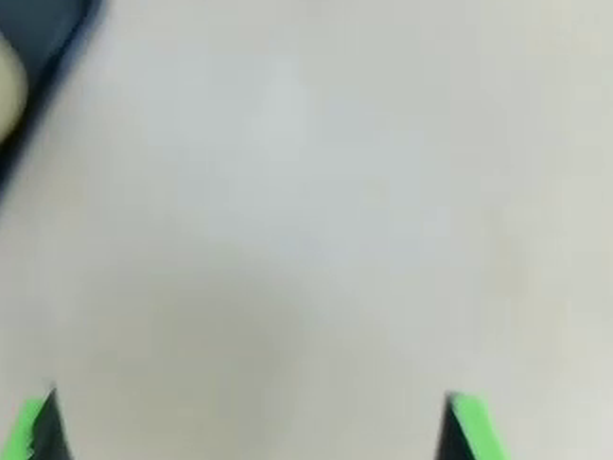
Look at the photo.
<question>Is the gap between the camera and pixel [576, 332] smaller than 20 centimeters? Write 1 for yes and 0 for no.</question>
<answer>0</answer>
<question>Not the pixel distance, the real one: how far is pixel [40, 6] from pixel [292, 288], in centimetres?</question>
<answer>19.7 centimeters.</answer>
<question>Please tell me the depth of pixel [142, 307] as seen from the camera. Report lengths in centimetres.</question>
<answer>34.5 centimeters.</answer>
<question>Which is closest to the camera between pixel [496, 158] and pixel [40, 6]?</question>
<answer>Pixel [40, 6].</answer>
